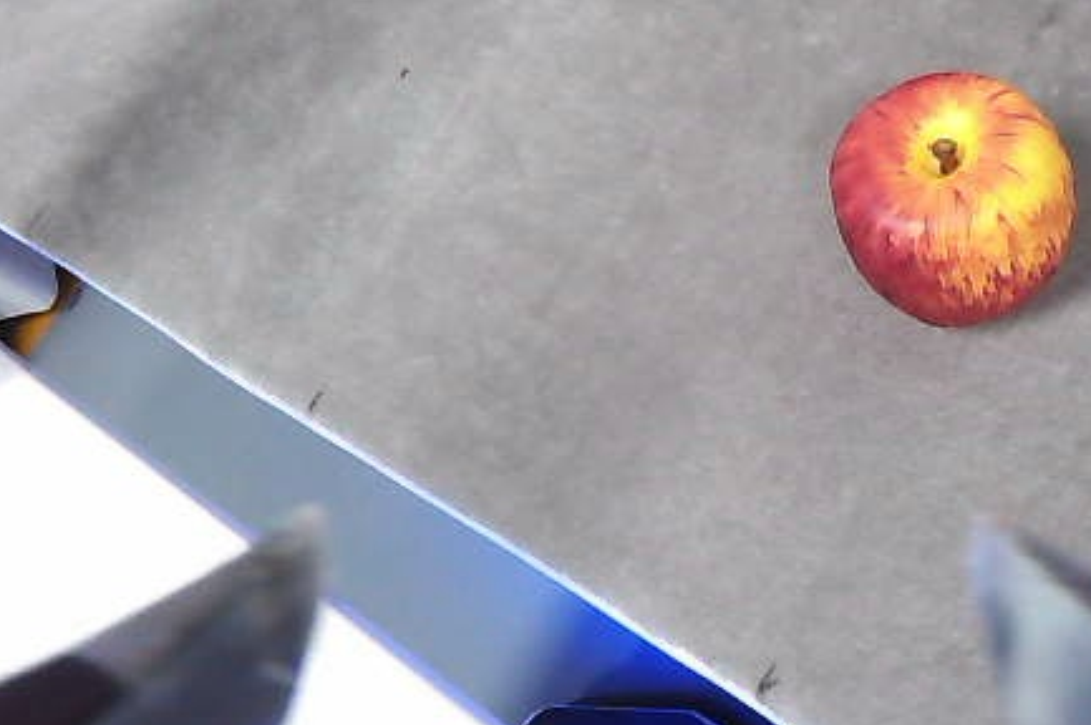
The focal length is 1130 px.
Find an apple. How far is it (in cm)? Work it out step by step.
Location: (951, 169)
Endpoints: (899, 84), (1011, 307)
Apparent span = √((1011 - 899)² + (307 - 84)²) = 250 px
Physical span ≈ 7.4 cm
Depth = focal length × physical span / apparent span = 1130 × 7.4 / 250 = 33.4 cm
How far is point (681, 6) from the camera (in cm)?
46.9
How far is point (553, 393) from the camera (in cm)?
41.9
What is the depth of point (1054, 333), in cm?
35.9
